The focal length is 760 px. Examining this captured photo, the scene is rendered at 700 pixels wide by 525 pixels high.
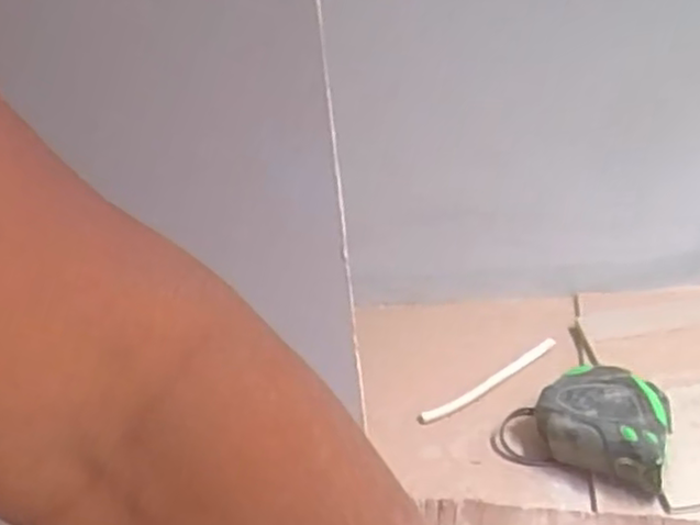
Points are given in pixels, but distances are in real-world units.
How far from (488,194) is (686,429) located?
0.234 meters

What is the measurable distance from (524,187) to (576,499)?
0.243 m

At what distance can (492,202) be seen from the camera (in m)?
0.631

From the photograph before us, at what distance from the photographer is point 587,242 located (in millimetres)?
665

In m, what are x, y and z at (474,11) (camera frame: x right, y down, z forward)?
(0.076, -0.153, 0.462)

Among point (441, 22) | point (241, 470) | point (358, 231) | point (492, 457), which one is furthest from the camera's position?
point (358, 231)

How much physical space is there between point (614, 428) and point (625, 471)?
0.029 meters

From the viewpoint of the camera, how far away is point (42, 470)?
0.177 m

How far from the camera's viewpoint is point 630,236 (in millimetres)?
659

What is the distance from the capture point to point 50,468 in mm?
178

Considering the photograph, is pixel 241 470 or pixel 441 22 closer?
pixel 241 470

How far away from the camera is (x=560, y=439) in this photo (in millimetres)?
535

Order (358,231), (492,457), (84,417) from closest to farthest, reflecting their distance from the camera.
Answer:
(84,417) < (492,457) < (358,231)

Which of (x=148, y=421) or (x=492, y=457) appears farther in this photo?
(x=492, y=457)

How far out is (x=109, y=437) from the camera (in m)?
0.181

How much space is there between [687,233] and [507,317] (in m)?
0.172

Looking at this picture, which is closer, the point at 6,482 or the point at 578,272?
the point at 6,482

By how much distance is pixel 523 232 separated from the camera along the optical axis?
2.155 ft

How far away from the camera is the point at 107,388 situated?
176 millimetres

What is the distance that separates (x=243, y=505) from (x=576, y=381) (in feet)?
1.345

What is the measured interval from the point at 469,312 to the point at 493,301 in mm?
26

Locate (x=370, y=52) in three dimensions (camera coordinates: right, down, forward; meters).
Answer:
(0.015, -0.151, 0.548)

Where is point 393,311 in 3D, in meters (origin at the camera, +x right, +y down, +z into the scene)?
(0.040, 0.045, 0.696)
